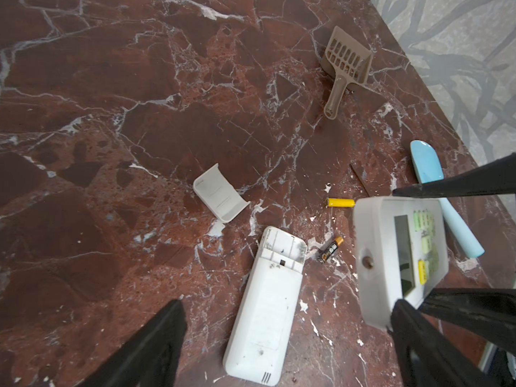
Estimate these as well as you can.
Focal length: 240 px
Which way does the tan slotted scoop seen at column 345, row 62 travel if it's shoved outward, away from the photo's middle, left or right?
right
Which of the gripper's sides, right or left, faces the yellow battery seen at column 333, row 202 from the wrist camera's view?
right
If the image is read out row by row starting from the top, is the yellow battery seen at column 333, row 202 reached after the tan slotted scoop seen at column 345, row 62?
yes
